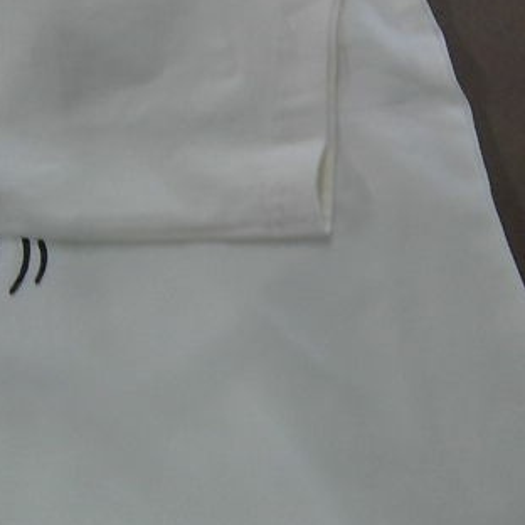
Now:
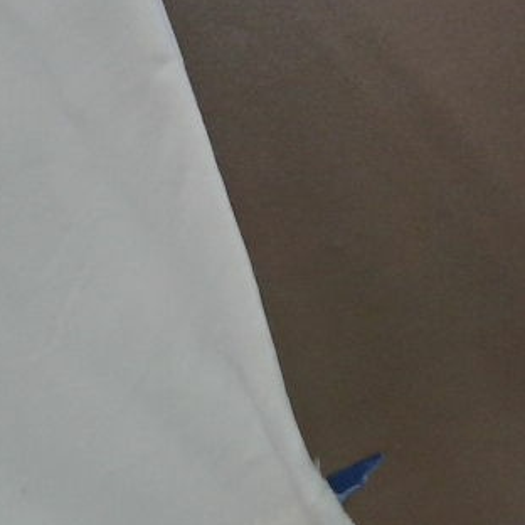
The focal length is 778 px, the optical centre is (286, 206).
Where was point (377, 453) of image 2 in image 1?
out of view
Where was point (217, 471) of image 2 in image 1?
out of view
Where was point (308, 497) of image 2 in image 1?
out of view
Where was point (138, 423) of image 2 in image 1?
out of view
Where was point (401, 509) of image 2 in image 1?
out of view
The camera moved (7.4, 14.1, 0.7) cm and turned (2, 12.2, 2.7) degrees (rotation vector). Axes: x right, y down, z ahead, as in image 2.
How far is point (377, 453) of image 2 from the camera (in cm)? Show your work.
In image 1: out of view, so can't triangulate
Estimated depth ≈ 20.5 cm
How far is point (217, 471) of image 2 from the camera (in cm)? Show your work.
In image 1: out of view, so can't triangulate
Estimated depth ≈ 20.0 cm
